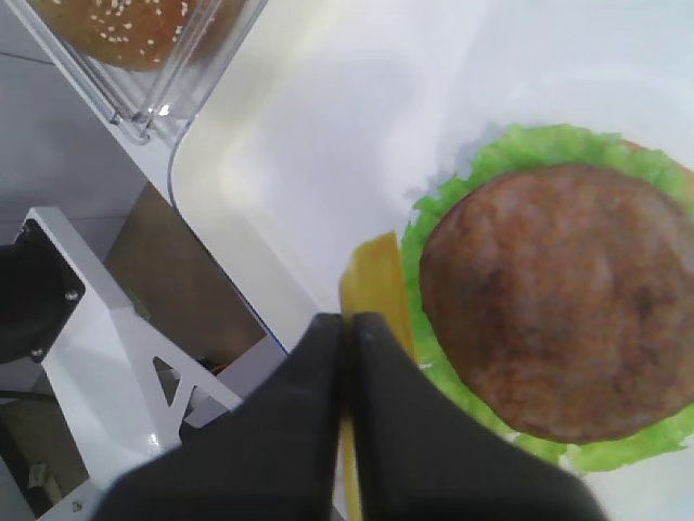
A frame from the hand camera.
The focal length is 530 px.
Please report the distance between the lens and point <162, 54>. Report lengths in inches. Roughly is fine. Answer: 10 in from the camera.
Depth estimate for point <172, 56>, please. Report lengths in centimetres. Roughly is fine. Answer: That's 22 cm.
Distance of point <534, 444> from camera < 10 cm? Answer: no
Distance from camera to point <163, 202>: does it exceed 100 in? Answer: no
